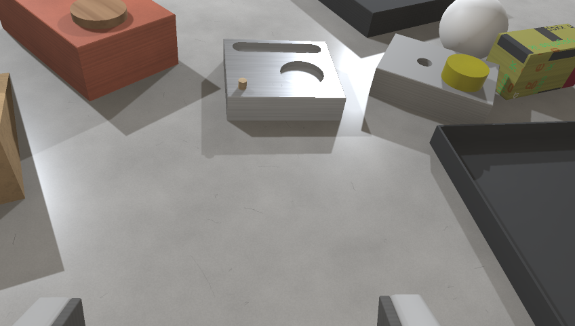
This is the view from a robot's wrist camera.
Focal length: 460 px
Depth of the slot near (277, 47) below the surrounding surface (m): 0.004m
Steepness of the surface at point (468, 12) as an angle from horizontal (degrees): 48 deg
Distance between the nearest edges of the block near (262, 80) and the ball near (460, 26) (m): 0.109m
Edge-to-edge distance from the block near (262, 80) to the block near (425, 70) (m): 0.029m
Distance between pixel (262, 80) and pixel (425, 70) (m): 0.126m
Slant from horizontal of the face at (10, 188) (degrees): 90 deg
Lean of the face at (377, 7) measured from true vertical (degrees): 90 deg
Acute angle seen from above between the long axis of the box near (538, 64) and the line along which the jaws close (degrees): 22 deg
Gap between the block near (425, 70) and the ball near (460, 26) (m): 0.018m
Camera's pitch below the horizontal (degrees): 44 deg
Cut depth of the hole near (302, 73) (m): 0.004m
